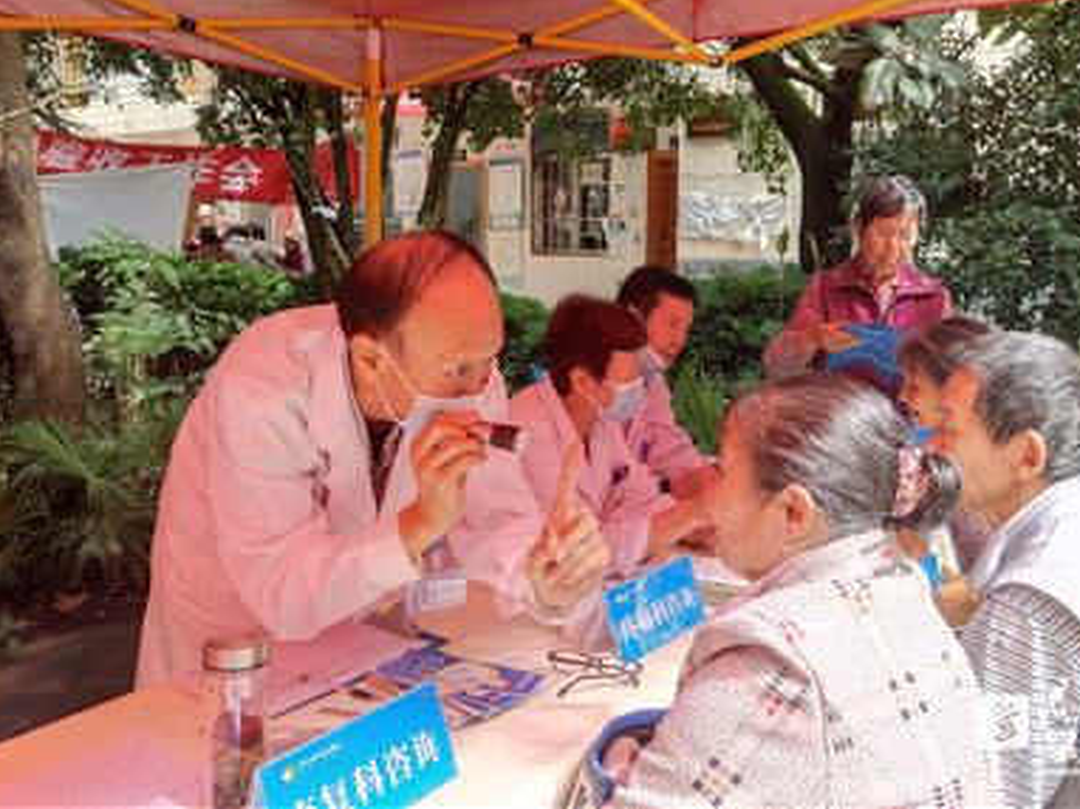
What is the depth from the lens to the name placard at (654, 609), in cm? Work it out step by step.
Edge pixels: (610, 631), (700, 590)
Actual span across the view ~ 14.4 cm
Span in pixels = sqrt((700 - 610)**2 + (631 - 590)**2) = 99 px
Focal length ~ 1100 px
Distance = focal length * actual span / span in pixels = 1100 * 14.4 / 99 = 160.0 cm
